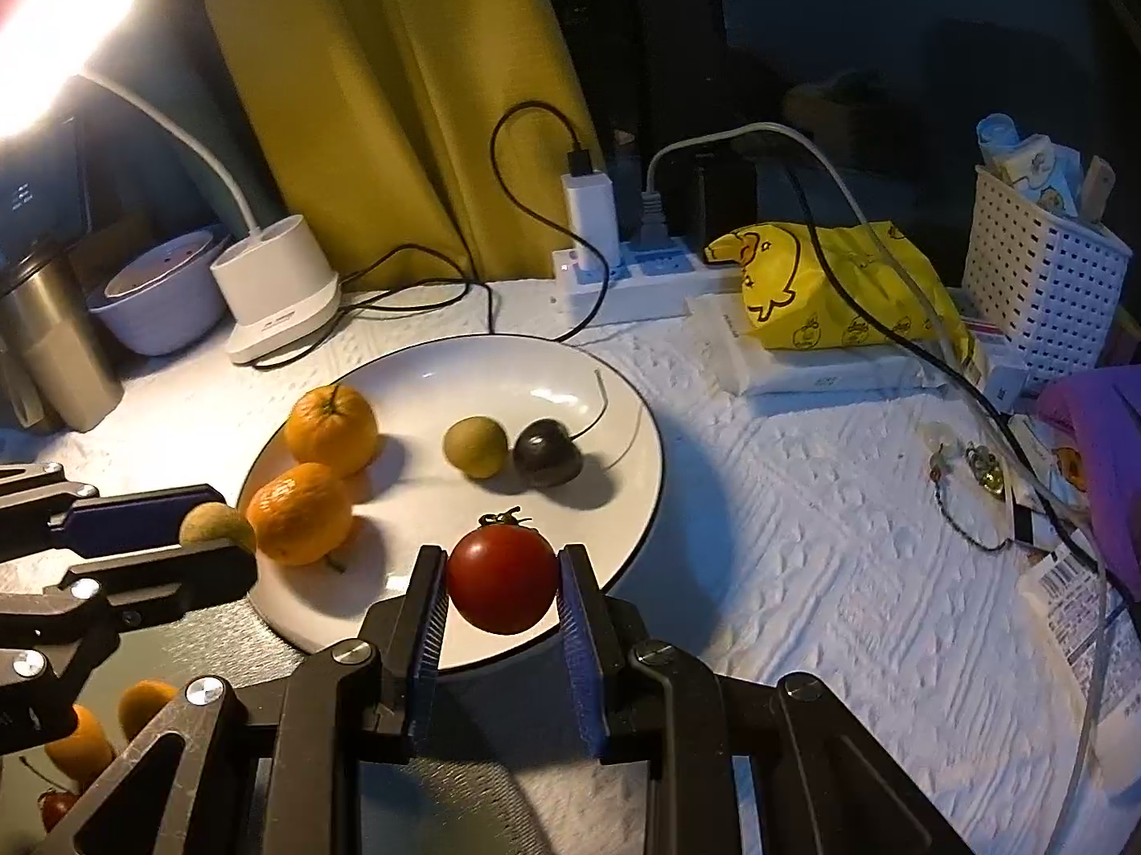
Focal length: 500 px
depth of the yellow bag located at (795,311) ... 196 mm
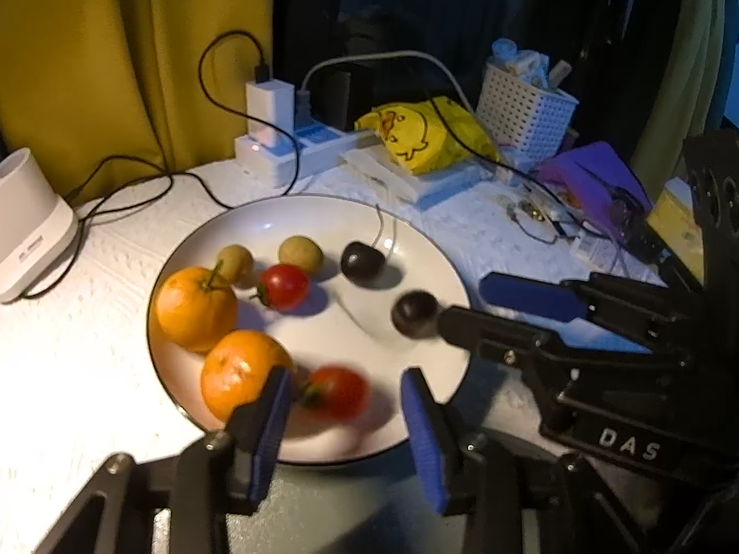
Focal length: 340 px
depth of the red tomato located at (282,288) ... 179 mm
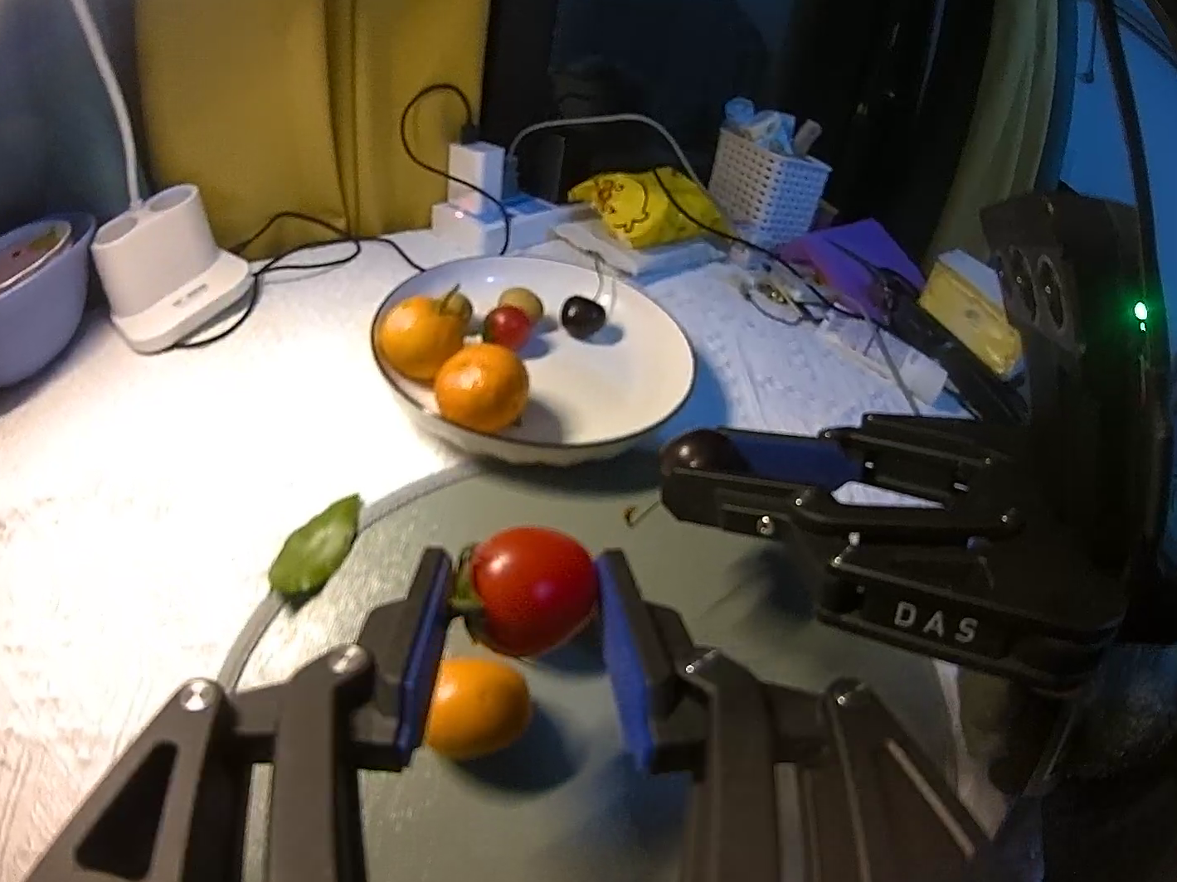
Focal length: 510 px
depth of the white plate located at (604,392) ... 276 mm
